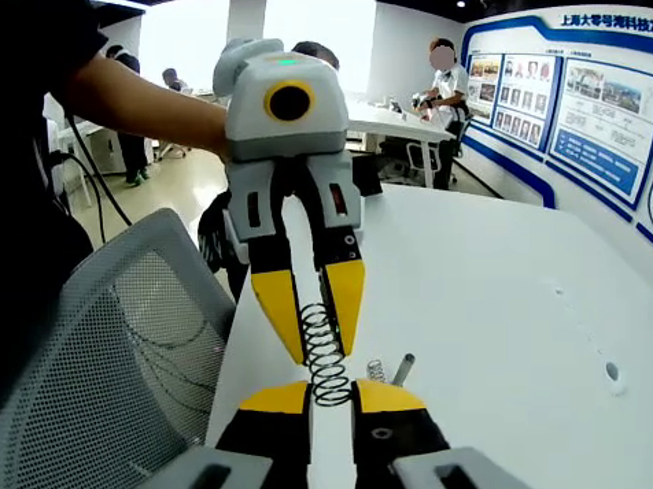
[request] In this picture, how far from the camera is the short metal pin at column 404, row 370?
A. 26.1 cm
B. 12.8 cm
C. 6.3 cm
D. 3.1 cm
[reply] A
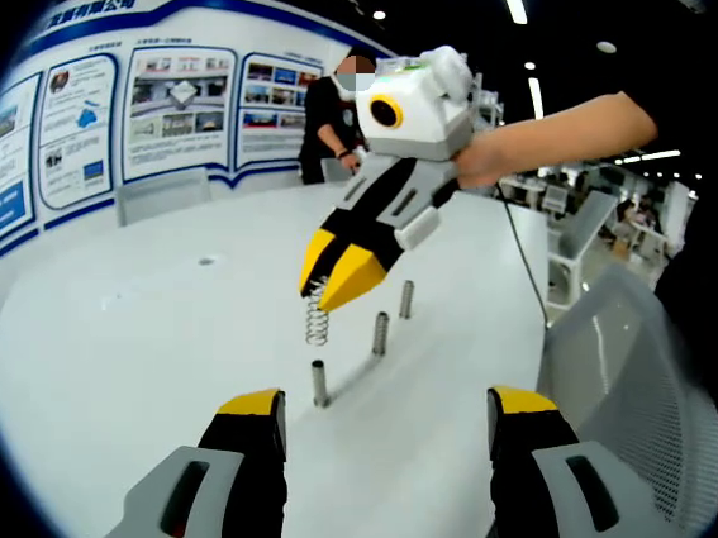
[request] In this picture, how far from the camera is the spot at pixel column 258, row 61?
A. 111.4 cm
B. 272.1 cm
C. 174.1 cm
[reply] C
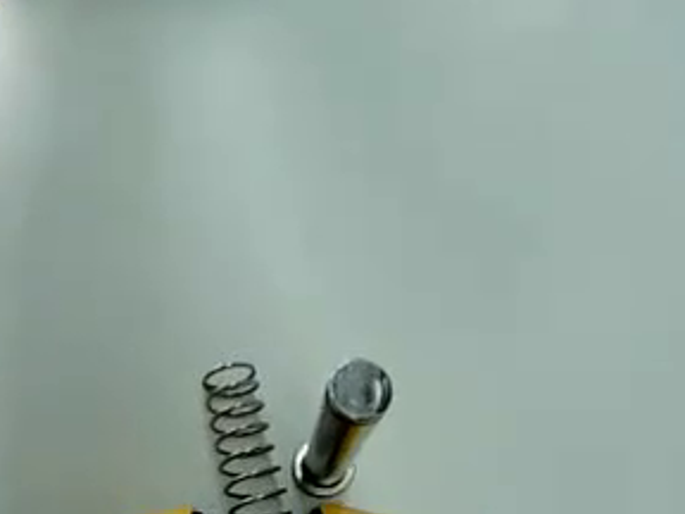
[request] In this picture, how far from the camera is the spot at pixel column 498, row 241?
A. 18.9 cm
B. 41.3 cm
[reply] A
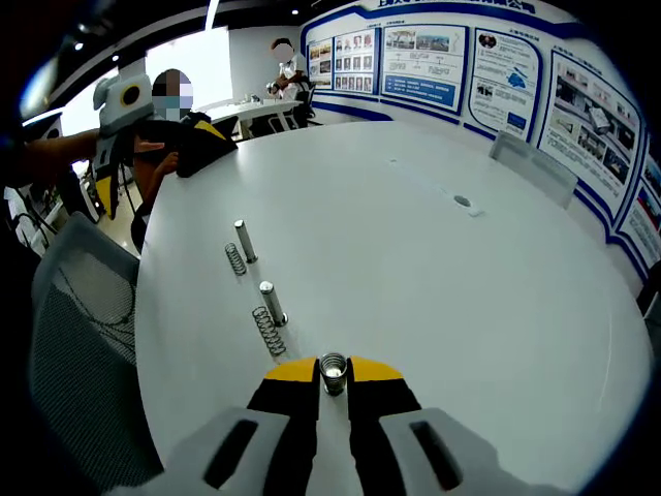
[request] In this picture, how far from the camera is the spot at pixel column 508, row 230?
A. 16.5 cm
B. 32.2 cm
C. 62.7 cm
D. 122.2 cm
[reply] B
